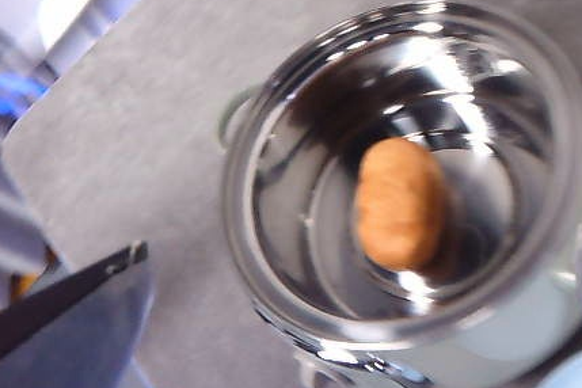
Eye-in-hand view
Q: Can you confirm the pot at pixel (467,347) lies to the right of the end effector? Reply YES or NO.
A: YES
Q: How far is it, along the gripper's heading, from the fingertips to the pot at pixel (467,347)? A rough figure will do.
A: The pot at pixel (467,347) is 15 cm ahead.
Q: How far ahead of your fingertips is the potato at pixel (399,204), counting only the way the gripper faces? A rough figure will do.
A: 23 cm.
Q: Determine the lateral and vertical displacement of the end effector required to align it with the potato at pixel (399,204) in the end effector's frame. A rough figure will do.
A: You'd move 2 cm to the right and 10 cm down.
